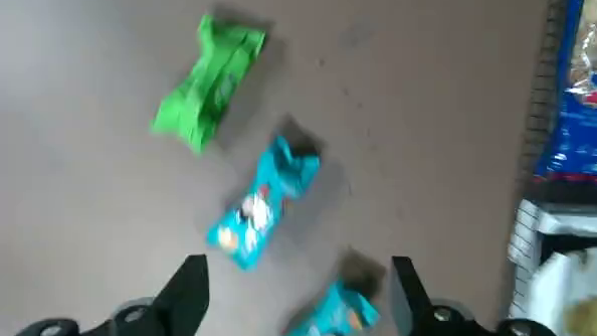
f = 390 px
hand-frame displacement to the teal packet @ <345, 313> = right by 0.029 m, down by 0.149 m, forward by 0.206 m
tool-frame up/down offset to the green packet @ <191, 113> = up by 0.046 m
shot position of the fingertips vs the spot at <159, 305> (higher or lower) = higher
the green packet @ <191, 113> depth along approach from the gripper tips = 0.204 m
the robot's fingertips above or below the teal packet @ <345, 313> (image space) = above
